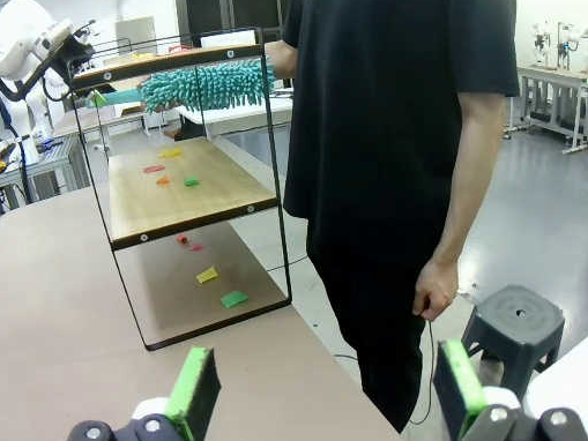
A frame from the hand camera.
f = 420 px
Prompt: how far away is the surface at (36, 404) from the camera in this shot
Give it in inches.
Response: 16.3 inches.

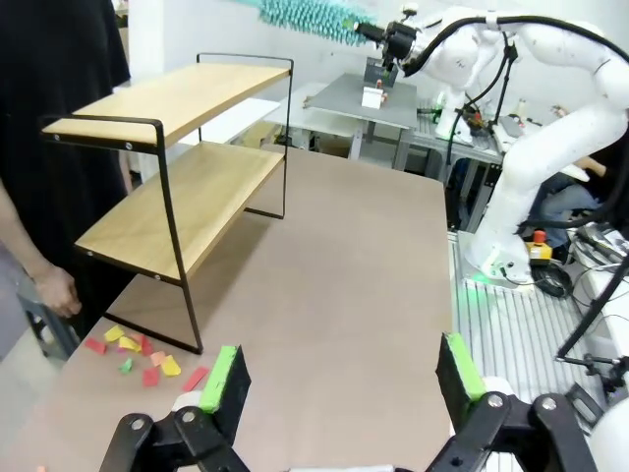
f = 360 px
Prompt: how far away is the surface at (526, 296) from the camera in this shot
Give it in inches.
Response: 35.6 inches.

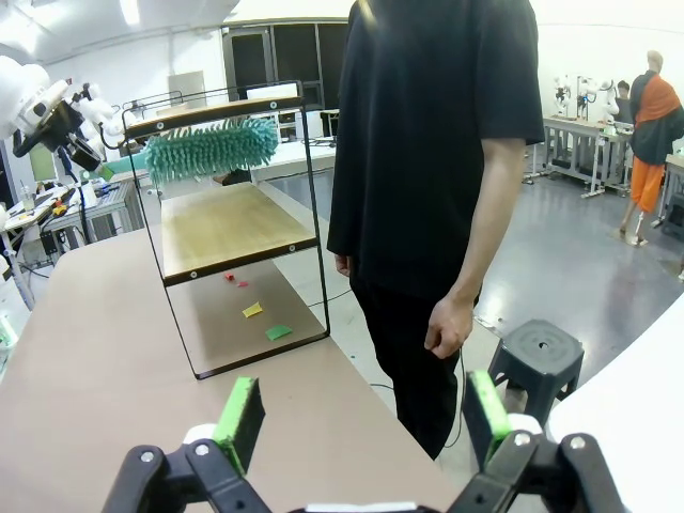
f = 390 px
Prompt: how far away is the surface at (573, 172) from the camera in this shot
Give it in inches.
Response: 151.0 inches.

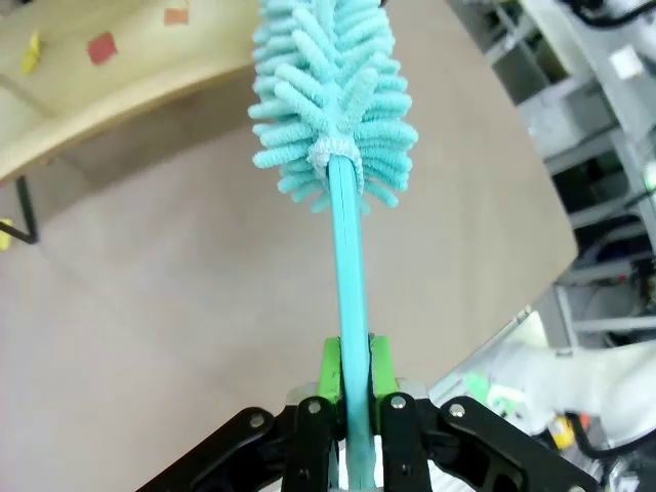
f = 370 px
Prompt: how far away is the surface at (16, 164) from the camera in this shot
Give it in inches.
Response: 8.5 inches.

